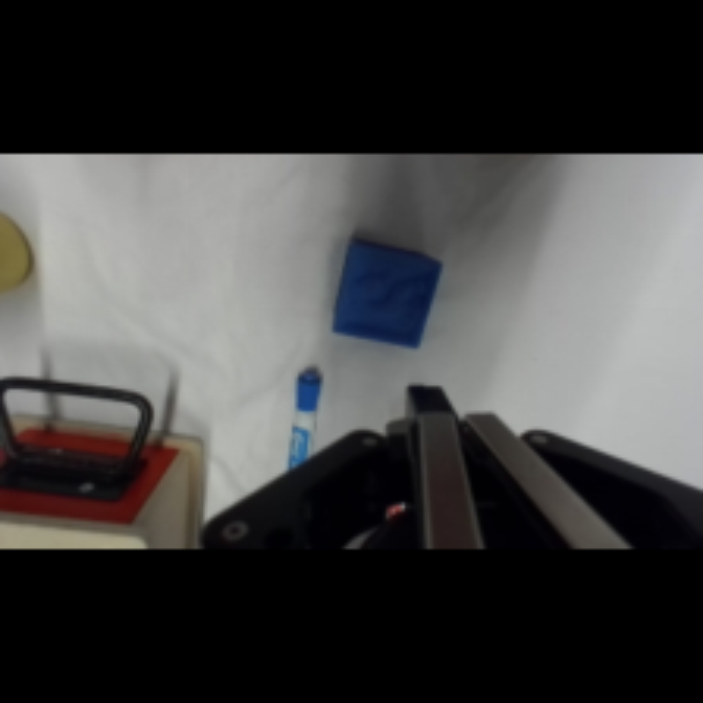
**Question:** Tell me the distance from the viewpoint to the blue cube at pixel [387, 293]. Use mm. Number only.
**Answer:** 222

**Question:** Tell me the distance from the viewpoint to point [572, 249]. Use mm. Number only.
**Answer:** 265

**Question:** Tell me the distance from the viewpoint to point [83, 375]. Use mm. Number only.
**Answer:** 286

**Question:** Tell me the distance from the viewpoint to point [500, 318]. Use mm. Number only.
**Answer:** 279

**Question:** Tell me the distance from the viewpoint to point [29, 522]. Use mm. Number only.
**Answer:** 208

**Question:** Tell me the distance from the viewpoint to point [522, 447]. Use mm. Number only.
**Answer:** 98

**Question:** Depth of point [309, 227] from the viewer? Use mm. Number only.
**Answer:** 256

